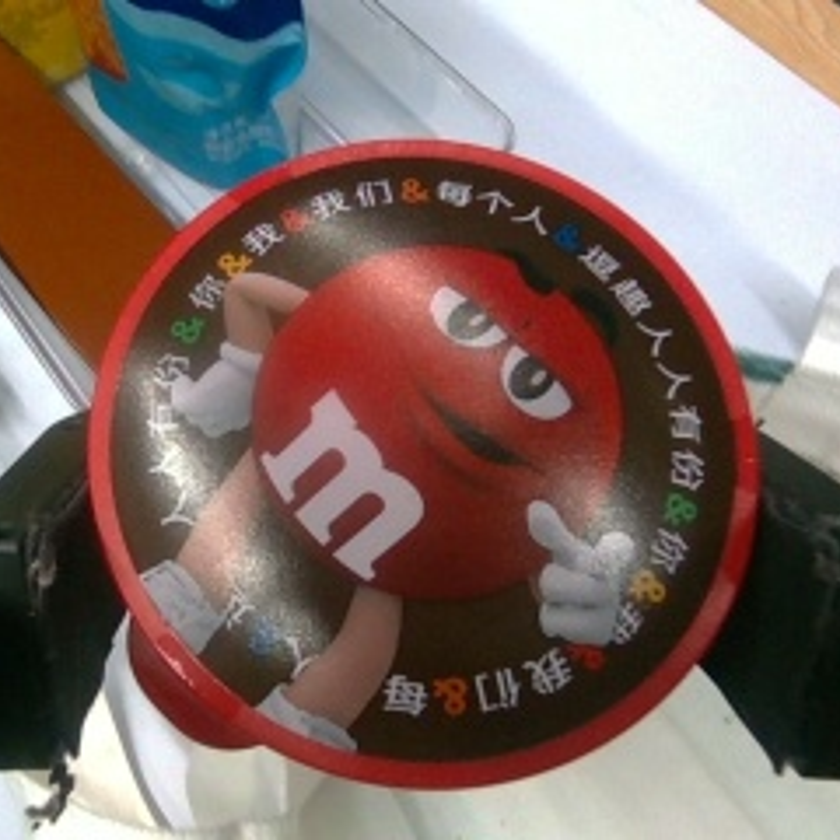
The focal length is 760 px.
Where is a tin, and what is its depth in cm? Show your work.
Pixel: (418, 463)
Opposite edges: (92, 463), (754, 463)
Size in the image = 754 - 92 = 662 px
True size ≈ 6.6 cm
Distance = focal length * true size / size in the image = 760 * 6.6 / 662 = 7.6 cm
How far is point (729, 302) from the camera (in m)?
0.299
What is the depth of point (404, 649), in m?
0.072
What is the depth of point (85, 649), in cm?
8.1
